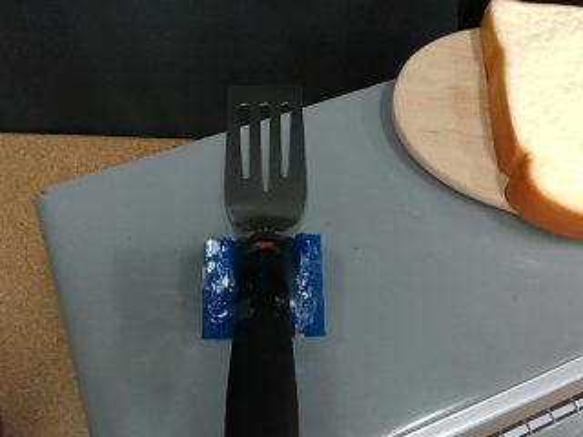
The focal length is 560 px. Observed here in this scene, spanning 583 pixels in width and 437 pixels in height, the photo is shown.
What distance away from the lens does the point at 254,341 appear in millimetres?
202

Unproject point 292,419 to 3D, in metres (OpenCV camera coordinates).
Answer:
(-0.003, 0.068, 0.188)

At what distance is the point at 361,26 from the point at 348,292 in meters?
0.275

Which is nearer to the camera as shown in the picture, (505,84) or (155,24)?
(505,84)

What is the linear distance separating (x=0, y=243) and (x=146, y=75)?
0.211 m

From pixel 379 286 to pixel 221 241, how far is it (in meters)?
0.087

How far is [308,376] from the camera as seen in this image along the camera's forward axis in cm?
25.4

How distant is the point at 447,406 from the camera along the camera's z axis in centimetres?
25.1

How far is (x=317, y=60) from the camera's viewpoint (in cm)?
49.5

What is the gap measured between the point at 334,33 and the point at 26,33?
0.839 ft

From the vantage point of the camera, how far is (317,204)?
0.943 ft

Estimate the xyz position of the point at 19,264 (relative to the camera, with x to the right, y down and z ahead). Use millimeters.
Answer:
(-262, 44, 522)

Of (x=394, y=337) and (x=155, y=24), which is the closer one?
(x=394, y=337)

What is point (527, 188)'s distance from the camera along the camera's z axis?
260 millimetres

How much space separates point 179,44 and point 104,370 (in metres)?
0.313

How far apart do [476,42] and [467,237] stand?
115mm

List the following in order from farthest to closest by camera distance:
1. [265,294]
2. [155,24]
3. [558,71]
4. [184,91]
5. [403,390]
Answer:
[184,91] > [155,24] > [558,71] > [403,390] > [265,294]

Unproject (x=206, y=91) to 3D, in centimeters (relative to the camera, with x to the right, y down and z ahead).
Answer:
(-9.0, -12.0, 53.1)

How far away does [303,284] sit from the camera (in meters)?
0.225

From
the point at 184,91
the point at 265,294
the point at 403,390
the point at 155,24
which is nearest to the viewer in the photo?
the point at 265,294

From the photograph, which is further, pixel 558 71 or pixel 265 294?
pixel 558 71

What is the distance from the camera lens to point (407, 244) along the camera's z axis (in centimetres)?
28.0

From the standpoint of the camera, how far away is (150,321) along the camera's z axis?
261 millimetres
